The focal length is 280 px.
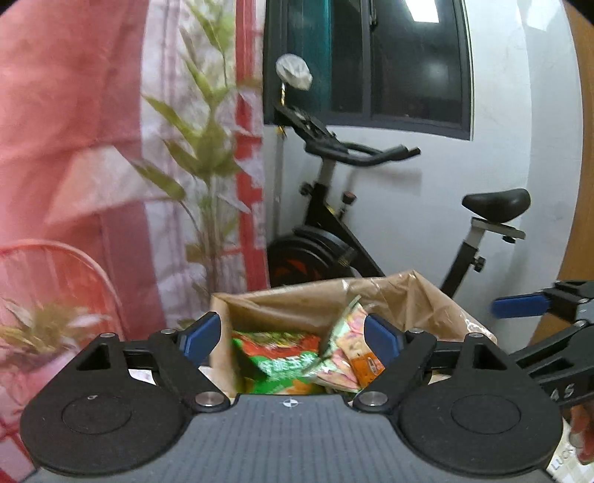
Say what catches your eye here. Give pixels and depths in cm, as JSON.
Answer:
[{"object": "exercise bike", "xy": [334, 208], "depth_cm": 109.0}]

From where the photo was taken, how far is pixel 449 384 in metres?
0.059

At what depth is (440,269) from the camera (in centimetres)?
110.7

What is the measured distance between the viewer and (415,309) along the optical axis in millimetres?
393

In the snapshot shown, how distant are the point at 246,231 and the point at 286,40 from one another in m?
1.242

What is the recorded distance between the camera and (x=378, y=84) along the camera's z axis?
44.37 inches

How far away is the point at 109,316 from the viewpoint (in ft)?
1.633

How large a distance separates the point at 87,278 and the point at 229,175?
444 mm

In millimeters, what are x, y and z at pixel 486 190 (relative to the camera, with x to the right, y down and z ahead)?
(794, -245, 903)

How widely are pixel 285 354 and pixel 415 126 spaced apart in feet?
3.799

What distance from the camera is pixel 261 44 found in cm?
64.8

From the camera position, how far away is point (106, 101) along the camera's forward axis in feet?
1.238

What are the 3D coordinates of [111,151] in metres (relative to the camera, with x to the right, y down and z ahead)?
(-0.342, -0.188, 0.423)

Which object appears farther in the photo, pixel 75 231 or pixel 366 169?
pixel 366 169

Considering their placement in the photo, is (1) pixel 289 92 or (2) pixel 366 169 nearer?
(2) pixel 366 169

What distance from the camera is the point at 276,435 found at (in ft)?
0.159

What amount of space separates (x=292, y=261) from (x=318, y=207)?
0.262 meters

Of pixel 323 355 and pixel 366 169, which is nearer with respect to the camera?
pixel 323 355
